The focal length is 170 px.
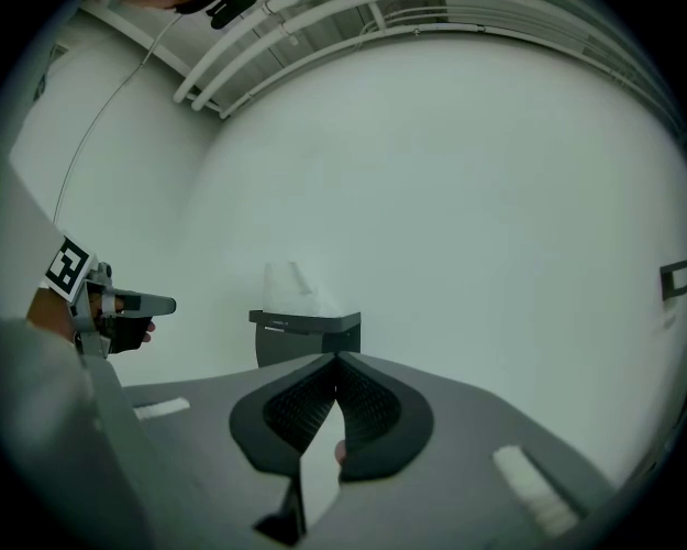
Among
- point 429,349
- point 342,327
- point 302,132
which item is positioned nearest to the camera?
point 342,327

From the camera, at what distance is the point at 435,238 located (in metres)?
0.282

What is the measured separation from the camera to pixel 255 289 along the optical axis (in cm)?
41.6

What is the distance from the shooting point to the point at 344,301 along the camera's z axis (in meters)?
0.327

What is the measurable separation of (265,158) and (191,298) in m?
0.664

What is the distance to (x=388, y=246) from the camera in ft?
1.021

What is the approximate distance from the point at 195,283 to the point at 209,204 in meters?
0.400

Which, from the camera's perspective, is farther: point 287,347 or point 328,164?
point 328,164

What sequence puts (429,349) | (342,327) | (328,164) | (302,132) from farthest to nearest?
(302,132) → (328,164) → (429,349) → (342,327)

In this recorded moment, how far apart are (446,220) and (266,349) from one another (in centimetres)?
40.0

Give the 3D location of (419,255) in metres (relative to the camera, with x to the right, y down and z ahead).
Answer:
(0.139, -0.035, 0.289)

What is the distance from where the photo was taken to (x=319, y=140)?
1.414 ft

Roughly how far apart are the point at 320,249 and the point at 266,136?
66.6 centimetres

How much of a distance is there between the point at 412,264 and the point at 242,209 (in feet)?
1.864

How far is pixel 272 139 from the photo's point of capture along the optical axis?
1.792ft

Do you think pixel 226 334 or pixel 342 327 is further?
pixel 226 334

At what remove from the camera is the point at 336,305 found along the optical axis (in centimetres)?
33.1

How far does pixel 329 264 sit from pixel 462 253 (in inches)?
10.22

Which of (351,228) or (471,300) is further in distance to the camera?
(351,228)

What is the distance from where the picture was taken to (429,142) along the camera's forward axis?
0.306 m

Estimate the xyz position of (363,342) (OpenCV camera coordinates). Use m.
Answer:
(0.038, 0.129, 0.304)

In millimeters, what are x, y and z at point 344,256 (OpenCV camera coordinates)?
(2, -37, 340)

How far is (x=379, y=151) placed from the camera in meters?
0.348
